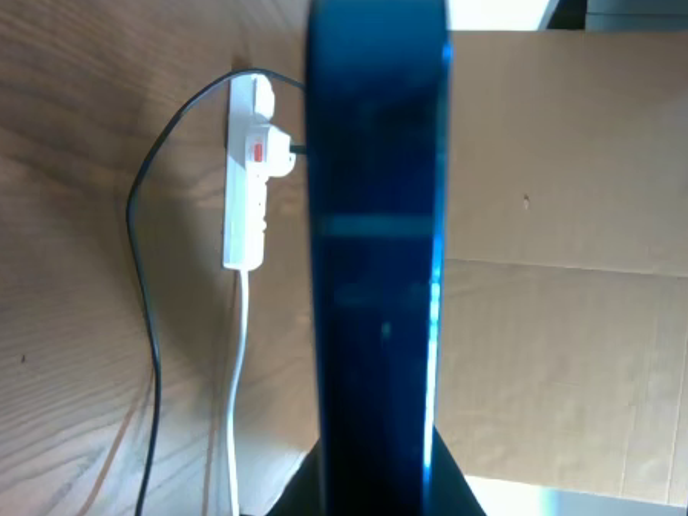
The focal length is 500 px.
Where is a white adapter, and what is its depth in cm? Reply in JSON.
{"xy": [258, 143], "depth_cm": 49.1}
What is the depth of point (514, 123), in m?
0.86
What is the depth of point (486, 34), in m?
0.85
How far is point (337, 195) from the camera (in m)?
0.05
